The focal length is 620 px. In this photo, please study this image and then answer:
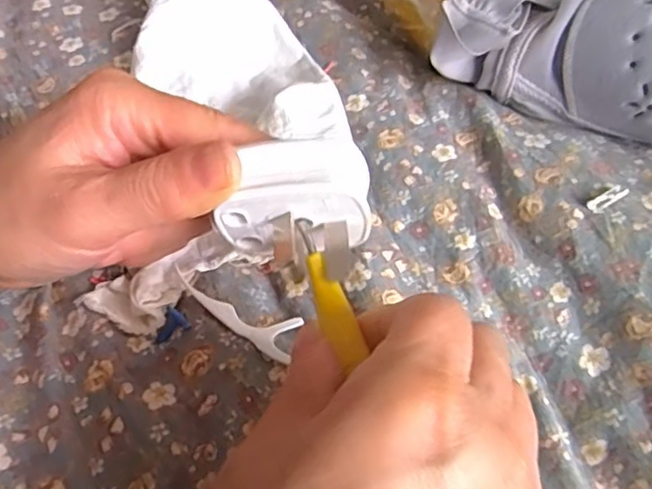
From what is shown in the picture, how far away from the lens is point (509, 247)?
10.66 inches

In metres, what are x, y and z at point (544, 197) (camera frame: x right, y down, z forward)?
(0.099, -0.021, 0.283)

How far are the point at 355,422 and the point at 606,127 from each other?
24.7 cm

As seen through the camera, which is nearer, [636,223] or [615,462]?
[615,462]

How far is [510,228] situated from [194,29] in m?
0.20

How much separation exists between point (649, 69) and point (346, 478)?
0.24 meters

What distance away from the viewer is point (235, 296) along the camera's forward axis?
0.844 feet

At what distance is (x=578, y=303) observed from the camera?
26.1cm

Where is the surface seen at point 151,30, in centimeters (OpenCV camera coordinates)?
(-9.2, -11.3, 33.2)

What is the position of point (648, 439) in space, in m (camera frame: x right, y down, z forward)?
(0.116, 0.071, 0.222)

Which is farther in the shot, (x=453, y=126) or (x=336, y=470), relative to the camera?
(x=453, y=126)

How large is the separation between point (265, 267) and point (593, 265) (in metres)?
0.14

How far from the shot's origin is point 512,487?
0.14 m

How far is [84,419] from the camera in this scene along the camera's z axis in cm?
22.6

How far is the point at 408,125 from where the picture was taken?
0.31 metres

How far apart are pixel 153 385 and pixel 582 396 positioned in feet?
0.54

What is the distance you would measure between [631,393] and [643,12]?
170 millimetres

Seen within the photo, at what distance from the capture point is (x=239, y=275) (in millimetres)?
269

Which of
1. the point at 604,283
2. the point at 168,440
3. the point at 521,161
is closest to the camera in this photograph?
the point at 168,440

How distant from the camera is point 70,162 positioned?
204mm

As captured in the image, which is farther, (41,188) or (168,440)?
(168,440)

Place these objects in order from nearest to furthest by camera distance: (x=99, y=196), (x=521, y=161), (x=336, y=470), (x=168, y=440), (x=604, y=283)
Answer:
(x=336, y=470) → (x=99, y=196) → (x=168, y=440) → (x=604, y=283) → (x=521, y=161)

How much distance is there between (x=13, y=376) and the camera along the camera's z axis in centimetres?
23.5
